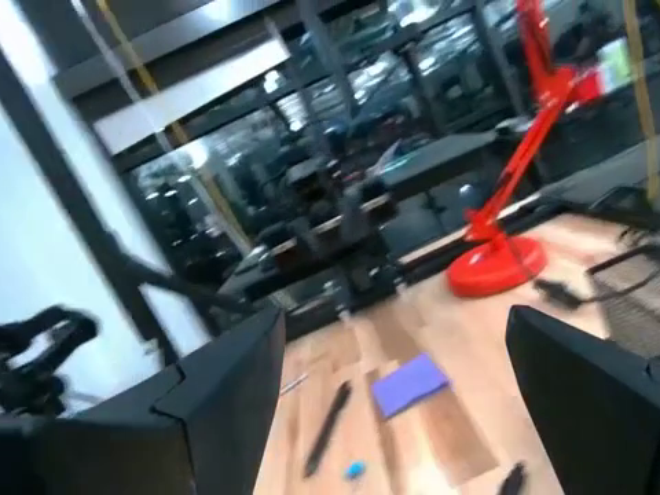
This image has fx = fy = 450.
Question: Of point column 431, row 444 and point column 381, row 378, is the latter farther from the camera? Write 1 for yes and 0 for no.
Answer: 1

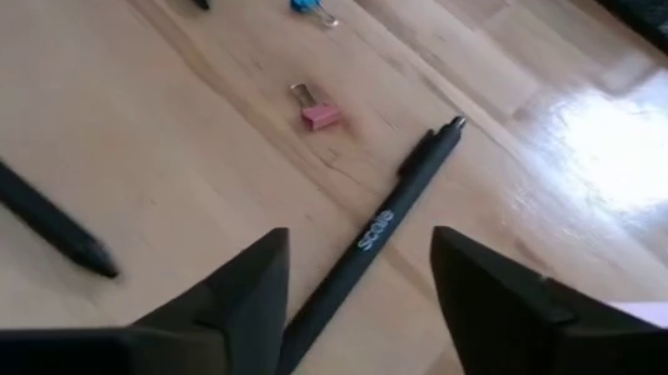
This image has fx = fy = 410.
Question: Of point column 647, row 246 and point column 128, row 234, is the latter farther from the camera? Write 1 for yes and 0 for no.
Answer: 0

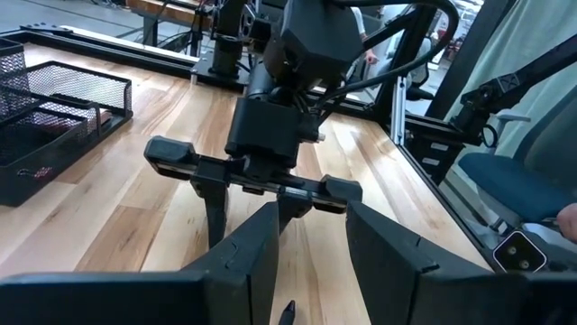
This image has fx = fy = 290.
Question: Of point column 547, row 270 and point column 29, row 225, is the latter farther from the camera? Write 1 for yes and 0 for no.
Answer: 0

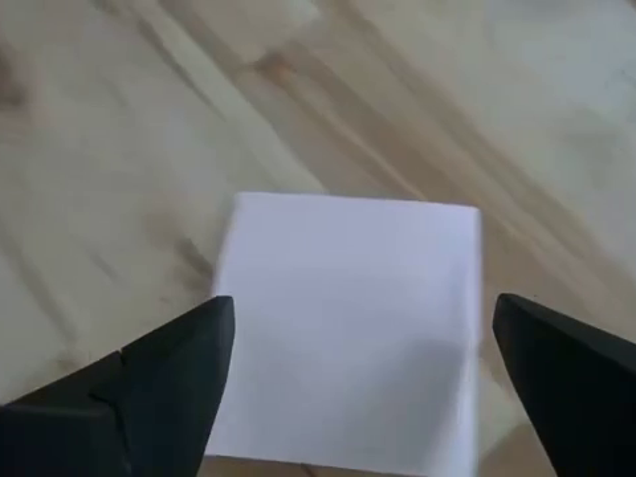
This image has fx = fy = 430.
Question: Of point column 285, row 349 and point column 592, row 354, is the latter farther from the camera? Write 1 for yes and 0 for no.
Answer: 0

